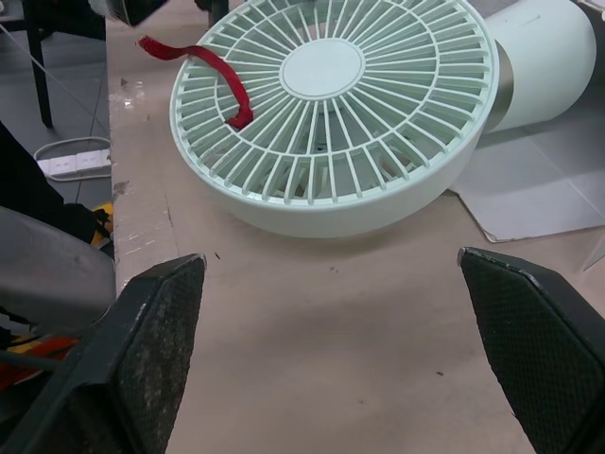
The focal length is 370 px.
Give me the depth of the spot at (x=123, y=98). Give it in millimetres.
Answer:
Depth: 267 millimetres.
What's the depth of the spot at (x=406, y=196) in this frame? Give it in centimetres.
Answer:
13.9 centimetres or so.
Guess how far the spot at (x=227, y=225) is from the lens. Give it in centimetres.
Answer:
I'd estimate 20.3 centimetres.
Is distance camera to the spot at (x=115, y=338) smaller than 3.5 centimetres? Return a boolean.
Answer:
False
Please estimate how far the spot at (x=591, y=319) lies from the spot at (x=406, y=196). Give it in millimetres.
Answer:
Around 81 millimetres, point to point.
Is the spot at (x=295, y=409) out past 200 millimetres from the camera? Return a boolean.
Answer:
False
